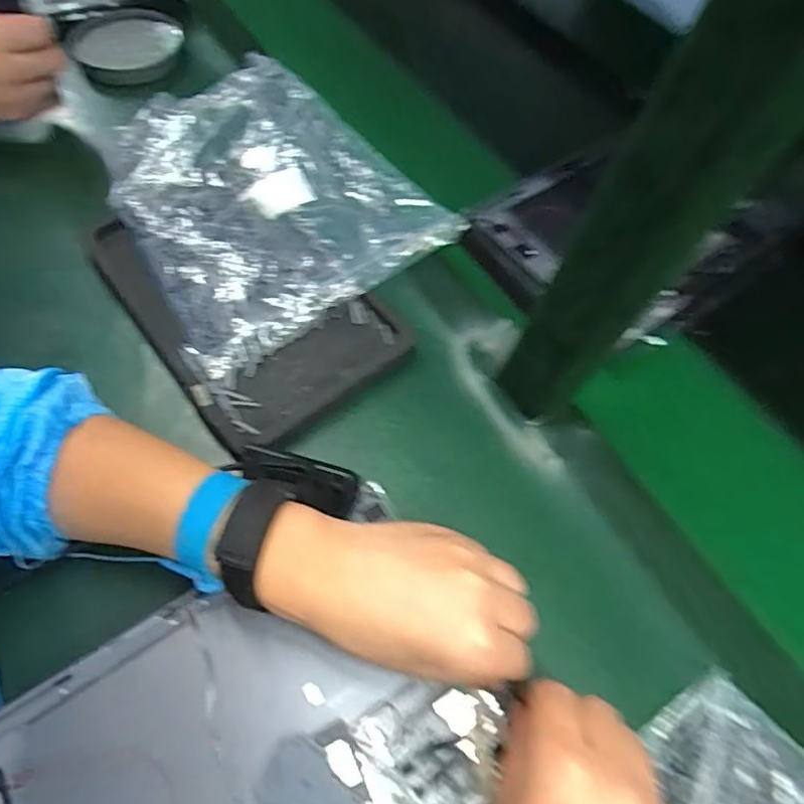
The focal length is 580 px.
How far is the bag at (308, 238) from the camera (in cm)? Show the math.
Endpoints: (207, 375), (461, 217)
Actual span ≈ 25.4 cm
Apparent span = √((461 - 207)² + (375 - 217)²) = 299 px
Distance from the camera = focal length × actual span / apparent span = 580 × 25.4 / 299 = 49.3 cm
